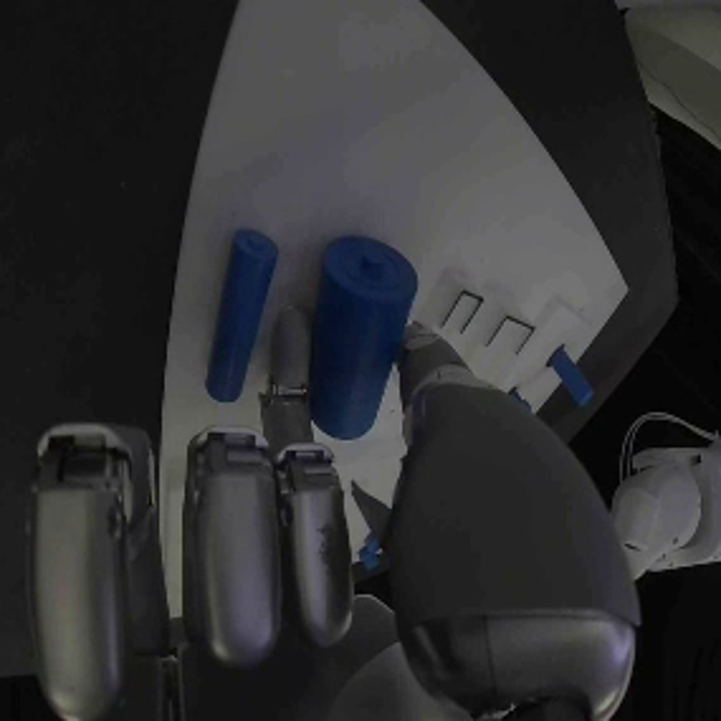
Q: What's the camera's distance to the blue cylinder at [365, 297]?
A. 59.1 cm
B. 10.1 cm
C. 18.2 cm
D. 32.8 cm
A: B.
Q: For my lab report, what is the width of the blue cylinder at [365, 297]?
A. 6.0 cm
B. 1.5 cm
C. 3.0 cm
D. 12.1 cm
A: C.
